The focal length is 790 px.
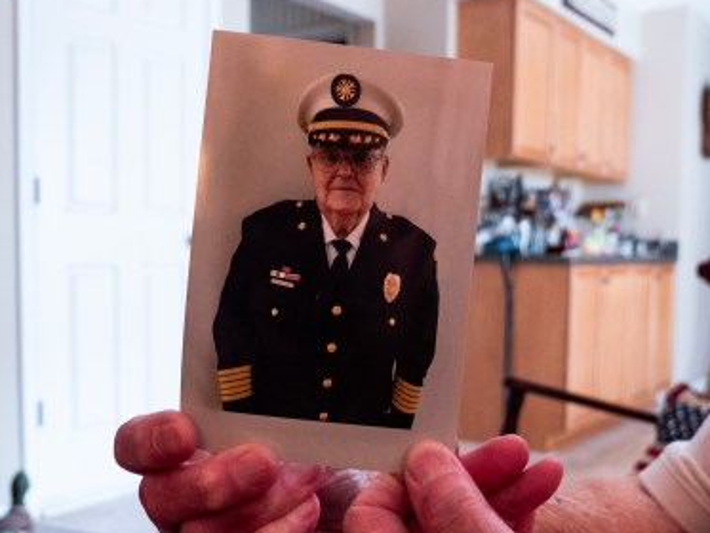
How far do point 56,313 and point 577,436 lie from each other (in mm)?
2863

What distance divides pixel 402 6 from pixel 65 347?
282 centimetres

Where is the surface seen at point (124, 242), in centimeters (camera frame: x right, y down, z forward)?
(-94, -9, 321)

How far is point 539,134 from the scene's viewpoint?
4684mm

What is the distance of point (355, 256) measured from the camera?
551 millimetres

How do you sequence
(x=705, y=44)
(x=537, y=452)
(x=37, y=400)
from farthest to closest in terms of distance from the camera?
(x=705, y=44) → (x=537, y=452) → (x=37, y=400)

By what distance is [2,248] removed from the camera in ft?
9.19

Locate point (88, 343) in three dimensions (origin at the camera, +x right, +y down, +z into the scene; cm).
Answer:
(-105, 31, 310)

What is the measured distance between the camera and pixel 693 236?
19.5 ft

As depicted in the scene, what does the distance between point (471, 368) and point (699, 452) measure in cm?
343

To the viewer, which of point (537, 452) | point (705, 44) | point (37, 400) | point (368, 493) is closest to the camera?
point (368, 493)

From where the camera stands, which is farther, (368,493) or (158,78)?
(158,78)

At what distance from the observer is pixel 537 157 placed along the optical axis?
185 inches

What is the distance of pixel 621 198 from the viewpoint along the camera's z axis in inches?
234

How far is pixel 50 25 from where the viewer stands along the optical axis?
2937mm

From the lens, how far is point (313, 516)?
62cm

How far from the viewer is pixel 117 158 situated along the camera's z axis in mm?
3181

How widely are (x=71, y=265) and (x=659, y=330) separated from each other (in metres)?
3.98

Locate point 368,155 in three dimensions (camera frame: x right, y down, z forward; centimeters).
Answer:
(1, -8, 55)

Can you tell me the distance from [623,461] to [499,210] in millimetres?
1755

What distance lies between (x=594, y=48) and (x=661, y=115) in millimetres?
902

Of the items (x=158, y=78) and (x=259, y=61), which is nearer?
(x=259, y=61)

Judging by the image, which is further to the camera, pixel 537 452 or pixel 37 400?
pixel 537 452
